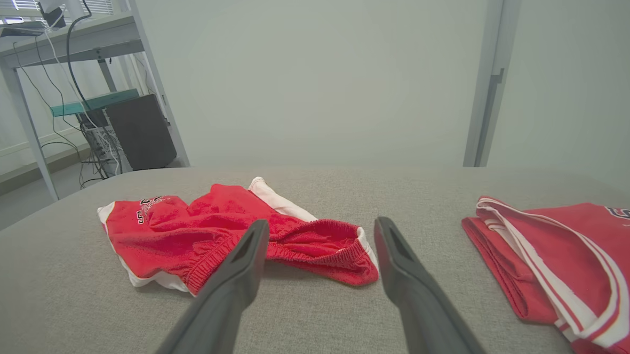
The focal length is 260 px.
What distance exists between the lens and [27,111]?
4.296 ft

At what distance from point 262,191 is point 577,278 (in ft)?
1.177

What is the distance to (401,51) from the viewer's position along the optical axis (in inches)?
27.52

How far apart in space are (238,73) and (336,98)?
31.4 centimetres

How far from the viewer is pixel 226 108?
896 millimetres

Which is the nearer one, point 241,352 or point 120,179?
point 241,352

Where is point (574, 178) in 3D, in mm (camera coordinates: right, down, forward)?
(419, 2, 407)

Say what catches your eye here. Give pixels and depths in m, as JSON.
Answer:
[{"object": "shorts", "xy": [189, 229], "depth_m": 0.255}, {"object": "jersey", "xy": [574, 250], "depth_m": 0.226}]

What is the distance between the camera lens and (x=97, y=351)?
21.8cm

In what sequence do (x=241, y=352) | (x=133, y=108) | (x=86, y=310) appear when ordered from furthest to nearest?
(x=133, y=108)
(x=86, y=310)
(x=241, y=352)

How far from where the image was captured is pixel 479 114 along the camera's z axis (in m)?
0.708

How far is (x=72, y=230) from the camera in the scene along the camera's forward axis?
39.5 centimetres

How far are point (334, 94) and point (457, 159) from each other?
40.6 centimetres

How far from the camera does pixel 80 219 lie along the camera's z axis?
0.422 m

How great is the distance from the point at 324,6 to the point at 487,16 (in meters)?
0.387

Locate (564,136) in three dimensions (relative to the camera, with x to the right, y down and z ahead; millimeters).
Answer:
(651, -108, 671)

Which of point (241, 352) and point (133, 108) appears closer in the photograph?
point (241, 352)

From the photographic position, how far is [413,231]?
298 mm
